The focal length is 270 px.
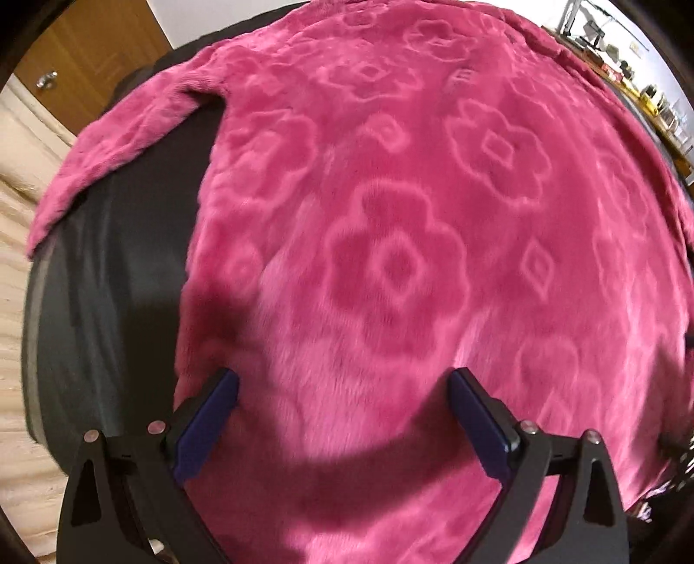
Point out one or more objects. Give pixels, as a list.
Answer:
- dark grey table [109, 269]

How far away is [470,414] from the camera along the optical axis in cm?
8.3

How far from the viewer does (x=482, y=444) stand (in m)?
0.07
